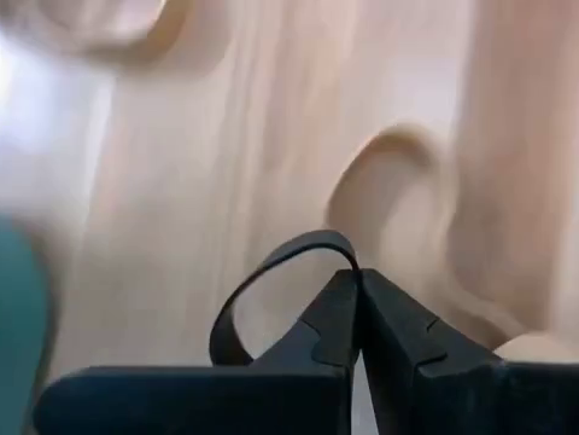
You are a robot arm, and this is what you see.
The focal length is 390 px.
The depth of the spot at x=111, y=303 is 155 millimeters.
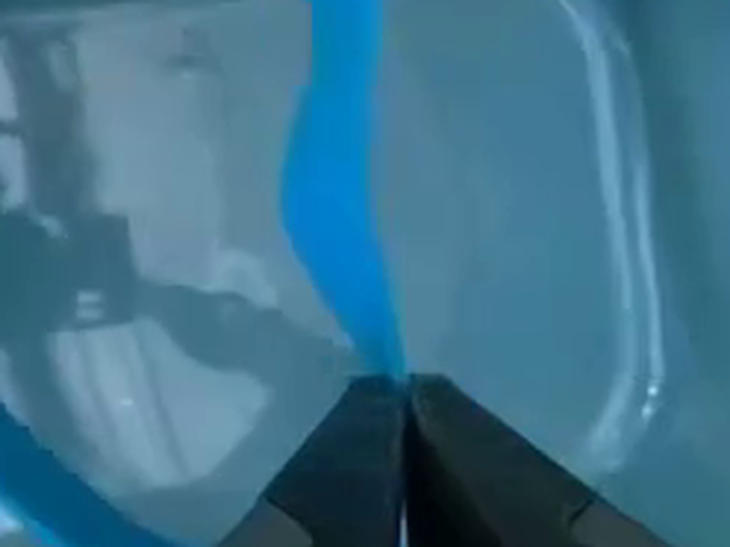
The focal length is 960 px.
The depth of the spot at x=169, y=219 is 212 millimeters.
